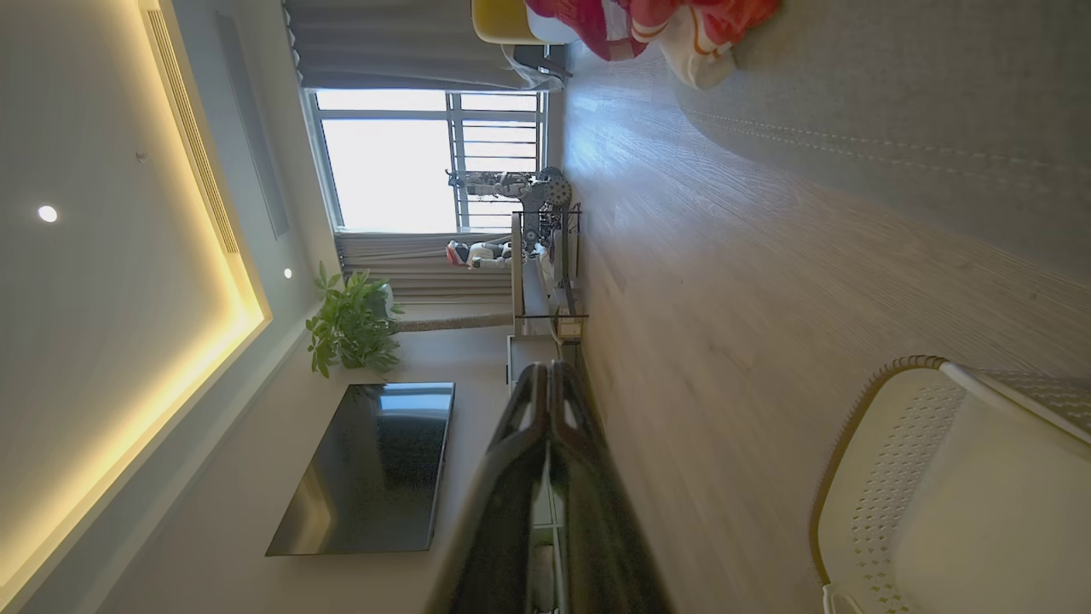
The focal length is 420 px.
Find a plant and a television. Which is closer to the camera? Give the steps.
Plant: at (350, 328), depth ≈ 336.6 cm
Television: at (374, 466), depth ≈ 241.1 cm
Comparison: 241.1 < 336.6
Closer: television
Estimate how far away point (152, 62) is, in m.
2.617
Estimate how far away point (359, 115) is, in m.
3.748
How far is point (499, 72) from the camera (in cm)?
331.8
